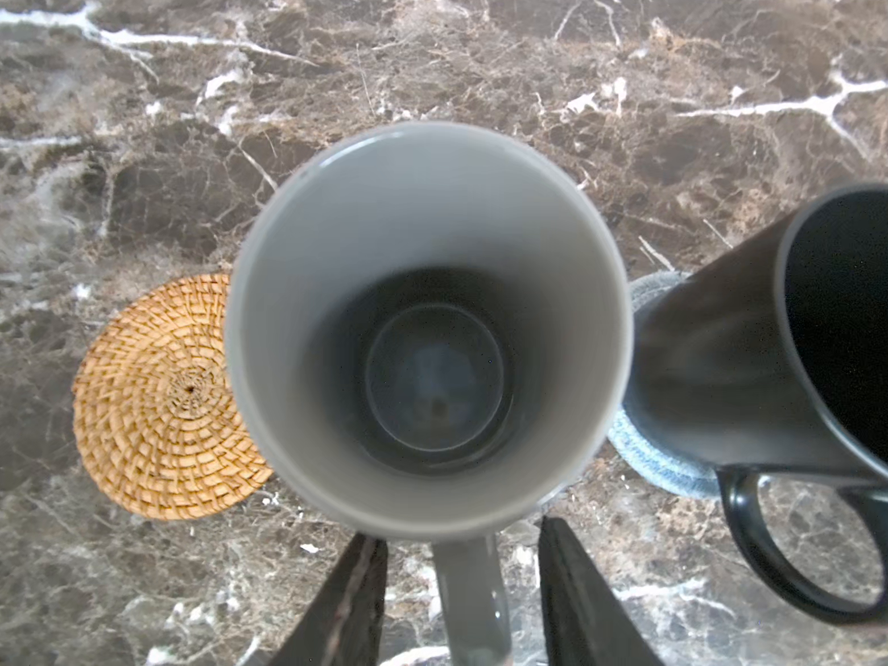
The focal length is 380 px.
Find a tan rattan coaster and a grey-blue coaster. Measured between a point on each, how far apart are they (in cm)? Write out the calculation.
Tan rattan coaster: at (156, 397), depth: about 17.9 cm
Grey-blue coaster: at (655, 455), depth: about 18.5 cm
Offset across the image: about 23.8 cm
Depth offset = 18.5 - 17.9 = 0.6 cm
Distance = sqrt(offset across the image^2 + depth offset^2) = sqrt(23.8^2 + 0.6^2) = 23.8 cm
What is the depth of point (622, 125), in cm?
23.6
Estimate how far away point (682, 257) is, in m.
0.217
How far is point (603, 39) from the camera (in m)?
0.252
